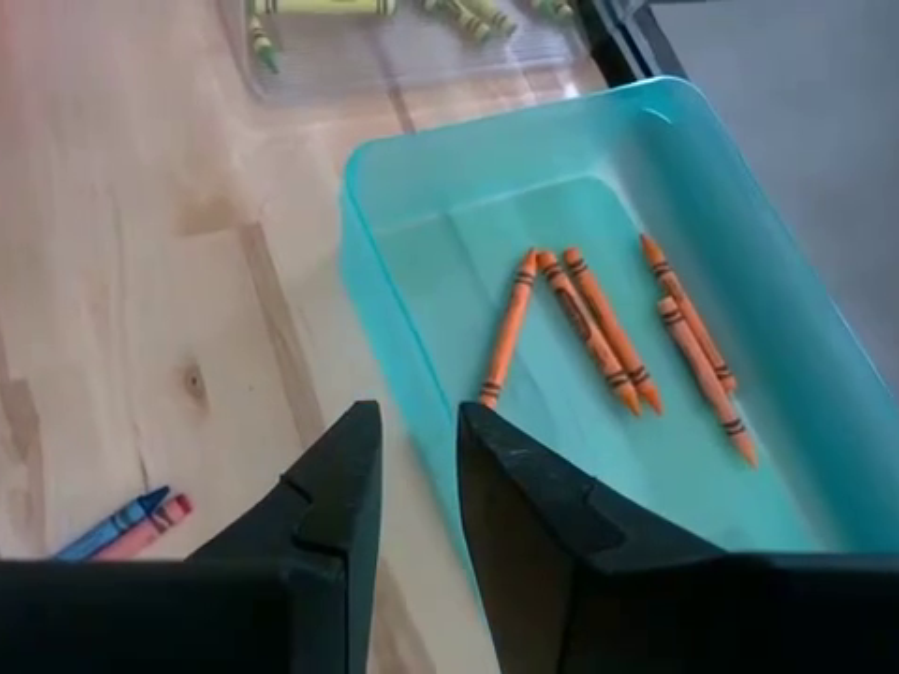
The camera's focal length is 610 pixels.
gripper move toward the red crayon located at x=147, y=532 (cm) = 9.5 to the left, 9.6 down and 9.3 forward
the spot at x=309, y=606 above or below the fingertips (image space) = below
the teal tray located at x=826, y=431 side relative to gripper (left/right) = right
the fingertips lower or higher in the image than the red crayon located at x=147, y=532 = higher
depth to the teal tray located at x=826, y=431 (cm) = 28.0
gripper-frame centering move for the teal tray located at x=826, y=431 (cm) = 20.1 to the right and 8.5 down
